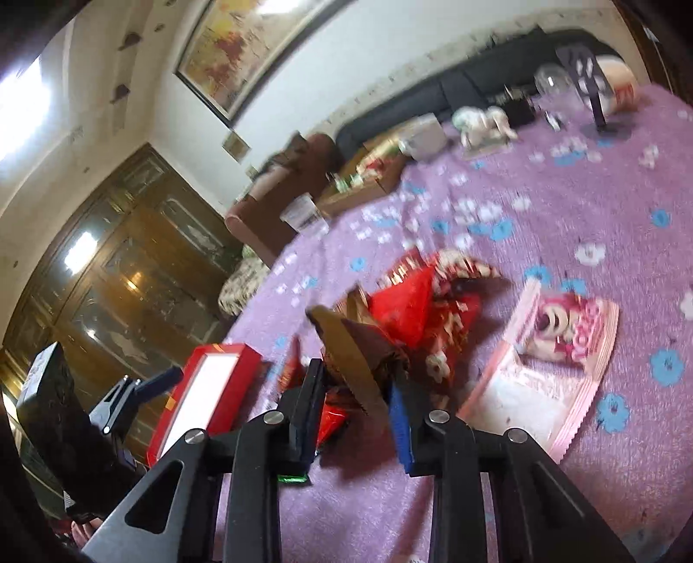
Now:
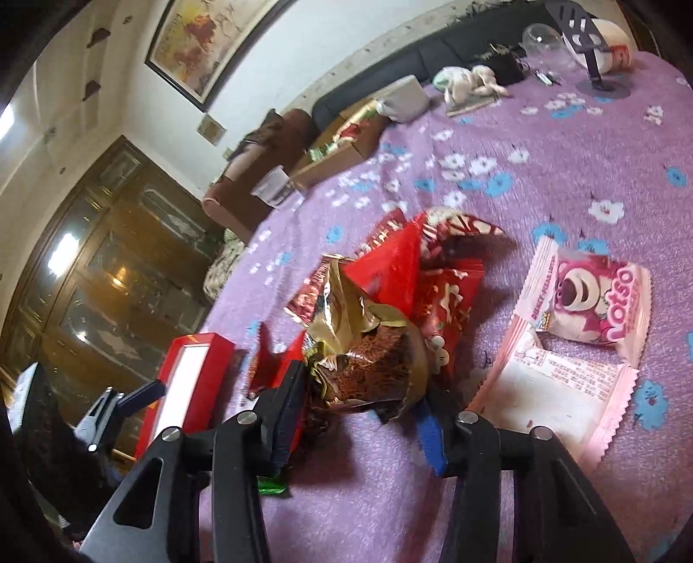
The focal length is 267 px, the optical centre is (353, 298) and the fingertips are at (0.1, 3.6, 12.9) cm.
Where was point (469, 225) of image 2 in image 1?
[473, 268]
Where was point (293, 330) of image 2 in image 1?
[319, 347]
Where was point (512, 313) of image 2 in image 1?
[501, 338]
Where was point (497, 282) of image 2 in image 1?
[492, 314]
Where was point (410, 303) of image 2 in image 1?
[421, 329]
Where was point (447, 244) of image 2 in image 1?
[455, 282]
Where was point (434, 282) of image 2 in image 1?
[441, 312]
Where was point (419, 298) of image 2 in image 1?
[428, 325]
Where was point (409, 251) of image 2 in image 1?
[423, 289]
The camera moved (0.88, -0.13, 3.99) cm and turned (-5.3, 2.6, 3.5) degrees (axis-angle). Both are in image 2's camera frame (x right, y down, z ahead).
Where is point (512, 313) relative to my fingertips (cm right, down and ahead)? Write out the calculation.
Same point in image 1: (501, 338)
Lens distortion: noticeable, but triangulation still works here
With the camera's turn undone = (501, 338) rotated by (5.3, -2.6, -3.5) degrees = (486, 304)
Shift in x = 486 − 512 = -26 px
Pixels from centre = 486 − 353 = 133 px
Depth = (focal length × move right − pixels from centre × move ahead) / shift = (267 × 0.88 − 133 × 3.99) / (-26) = (234.96 − 530.67) / (-26) = -295.71 / (-26) = 11.4 cm
Right of the camera ≈ 7.8 cm
Down from the camera ≈ 0.7 cm
Offset = (right, down, depth) − fingertips = (7.8, 0.7, 11.4) − (0.1, 3.6, 12.9) = (7.7, -2.9, -1.5) cm
Would the fingertips close on that exact spot? no
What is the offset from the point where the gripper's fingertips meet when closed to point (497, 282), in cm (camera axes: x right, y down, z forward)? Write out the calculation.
Same point in image 1: (492, 314)
Lens distortion: noticeable, but triangulation still works here
With the camera's turn undone = (492, 314) rotated by (5.3, -2.6, -3.5) degrees = (477, 281)
Shift in x = 477 − 497 = -20 px
Pixels from centre = 477 − 353 = 124 px
Depth = (focal length × move right − pixels from centre × move ahead) / shift = (267 × 0.88 − 124 × 3.99) / (-20) = (234.96 − 494.76) / (-20) = -259.8 / (-20) = 13.0 cm
Right of the camera ≈ 7.8 cm
Down from the camera ≈ -0.8 cm
Offset = (right, down, depth) − fingertips = (7.8, -0.8, 13.0) − (0.1, 3.6, 12.9) = (7.7, -4.4, 0.1) cm
Would the fingertips close on that exact spot? no
